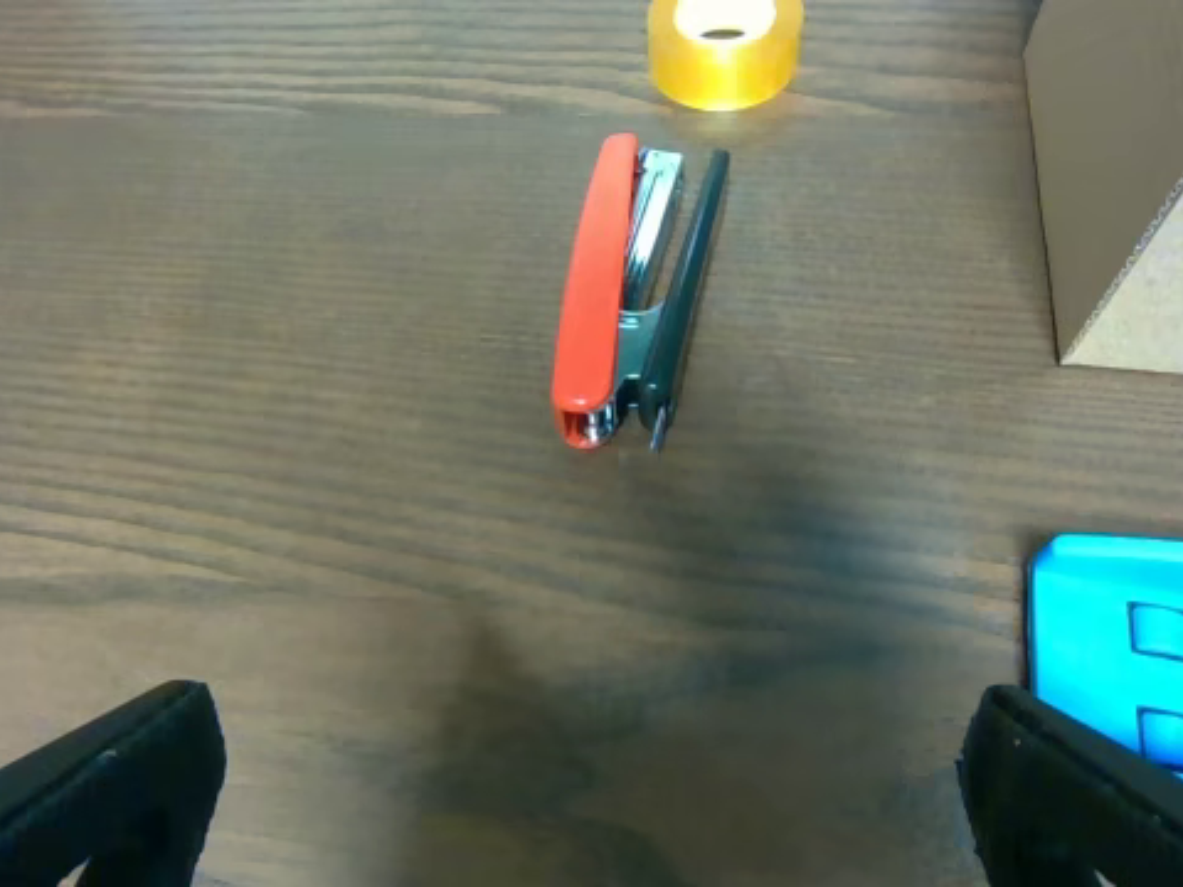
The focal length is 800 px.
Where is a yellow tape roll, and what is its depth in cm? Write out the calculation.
Pixel: (723, 40)
Edges: (649, 55), (797, 55)
Size in the image = 797 - 649 = 148 px
Real size ≈ 5.0 cm
Depth = focal length × real size / size in the image = 800 × 5.0 / 148 = 27.0 cm
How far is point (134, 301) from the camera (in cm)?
25.8
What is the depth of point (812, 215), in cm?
24.6
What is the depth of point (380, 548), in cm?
20.5
